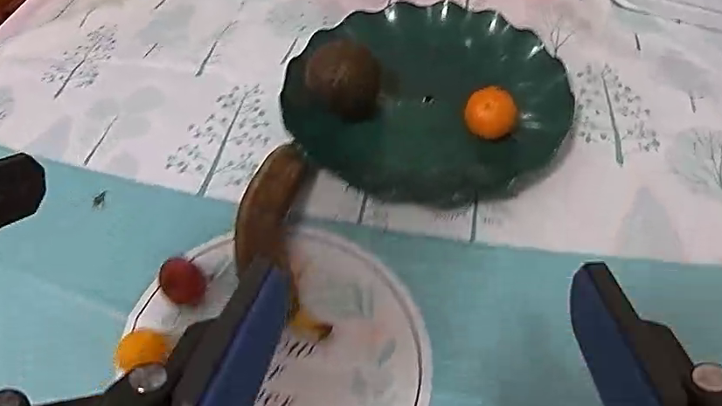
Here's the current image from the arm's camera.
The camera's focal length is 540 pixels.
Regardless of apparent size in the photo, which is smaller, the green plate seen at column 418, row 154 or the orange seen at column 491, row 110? orange
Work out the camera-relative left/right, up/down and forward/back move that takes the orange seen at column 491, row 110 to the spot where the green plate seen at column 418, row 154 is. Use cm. left 5.6, down 3.3, forward 0.8
